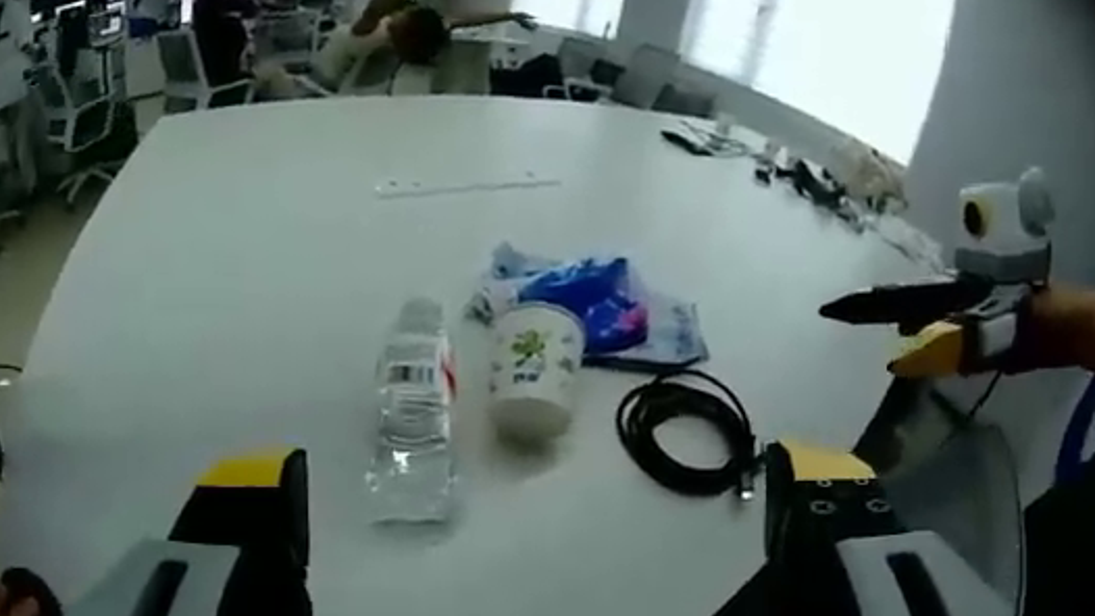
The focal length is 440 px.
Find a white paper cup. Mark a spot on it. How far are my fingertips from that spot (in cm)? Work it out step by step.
Where the fingertips would meet: at (515, 436), depth: about 12.4 cm
White paper cup: at (538, 336), depth: about 30.1 cm
Ahead = object depth - fingertip depth = 30.1 - 12.4 = 17.7 cm
Right of the fingertips: about 1.2 cm
Down from the fingertips: about -0.3 cm
Straight-line distance = sqrt(ahead^2 + right^2 + down^2) = sqrt(17.7^2 + 1.2^2 + (-0.3)^2) = 17.7 cm
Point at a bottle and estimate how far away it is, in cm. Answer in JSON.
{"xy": [409, 479], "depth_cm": 24.4}
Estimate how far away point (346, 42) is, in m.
1.781
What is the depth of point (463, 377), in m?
0.337
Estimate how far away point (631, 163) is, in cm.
90.2
